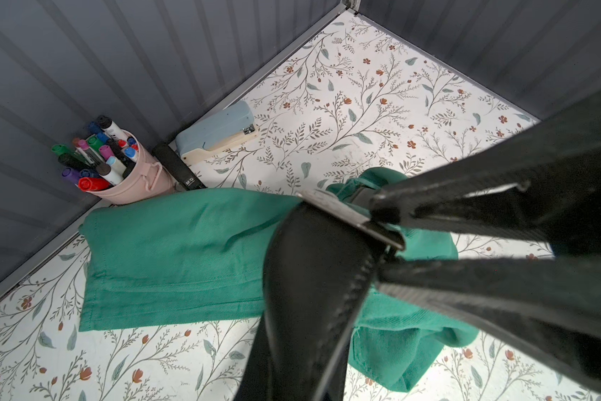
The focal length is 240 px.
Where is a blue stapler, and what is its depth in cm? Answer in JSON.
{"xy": [215, 130], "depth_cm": 41.6}
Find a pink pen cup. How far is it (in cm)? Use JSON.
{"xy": [124, 181], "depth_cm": 31.8}
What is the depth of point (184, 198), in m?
0.38
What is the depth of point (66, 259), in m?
0.39
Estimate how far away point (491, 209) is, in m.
0.10
